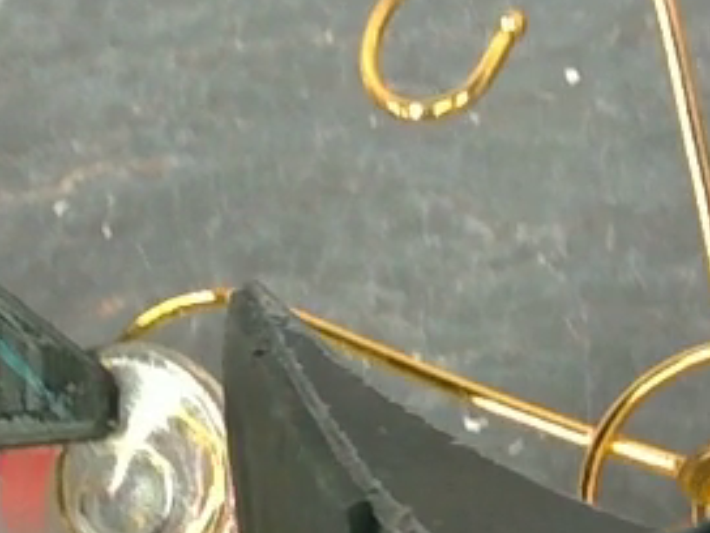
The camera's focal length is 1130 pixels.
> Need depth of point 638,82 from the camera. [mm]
About 625 millimetres.
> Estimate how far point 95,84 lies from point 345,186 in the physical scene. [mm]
About 224 millimetres.
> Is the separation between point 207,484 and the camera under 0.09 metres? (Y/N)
N.
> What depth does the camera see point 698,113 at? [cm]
About 58.3 centimetres.
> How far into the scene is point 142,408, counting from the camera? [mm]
About 212 millimetres.
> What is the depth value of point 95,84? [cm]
About 77.0 centimetres.
